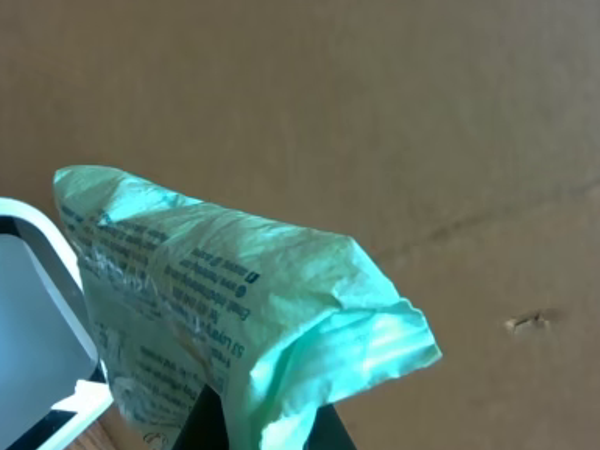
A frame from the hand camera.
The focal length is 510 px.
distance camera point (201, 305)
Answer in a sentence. The depth is 81 millimetres.
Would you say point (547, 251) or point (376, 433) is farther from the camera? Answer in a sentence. Point (376, 433) is the more distant one.
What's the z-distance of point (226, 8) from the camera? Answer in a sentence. It's roughly 193 millimetres from the lens.
